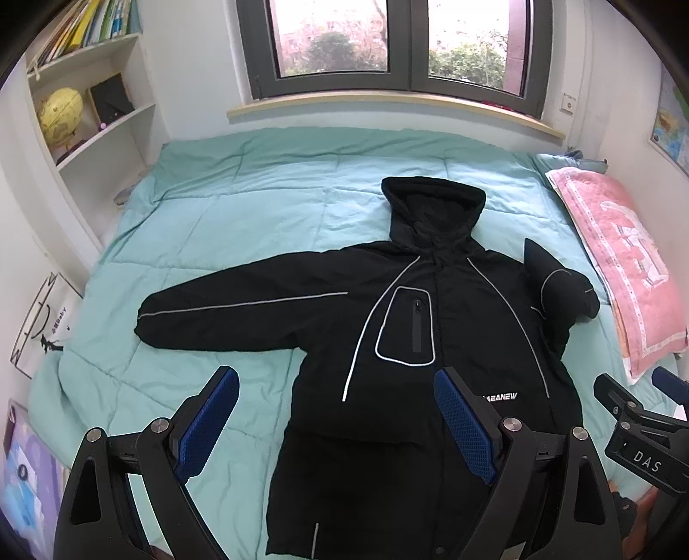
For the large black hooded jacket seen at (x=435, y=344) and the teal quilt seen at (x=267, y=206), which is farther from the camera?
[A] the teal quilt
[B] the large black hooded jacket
[A]
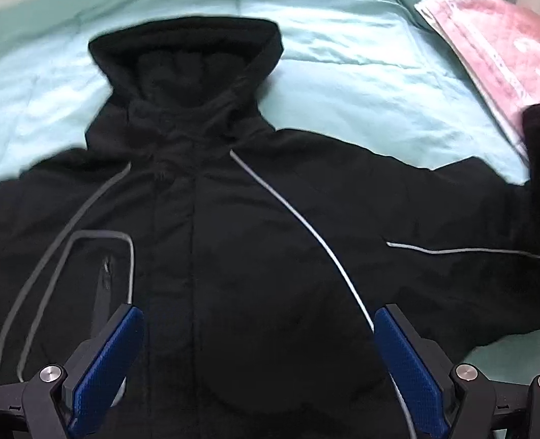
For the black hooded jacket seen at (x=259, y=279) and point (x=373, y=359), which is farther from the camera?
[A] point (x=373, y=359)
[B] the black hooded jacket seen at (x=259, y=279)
[B]
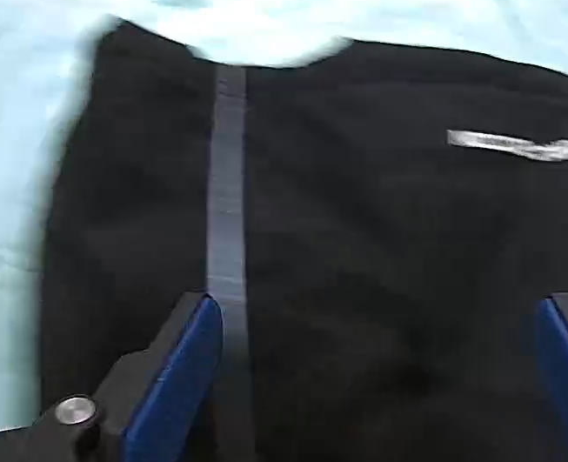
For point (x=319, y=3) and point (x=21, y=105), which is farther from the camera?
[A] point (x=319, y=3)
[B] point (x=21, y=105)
[A]
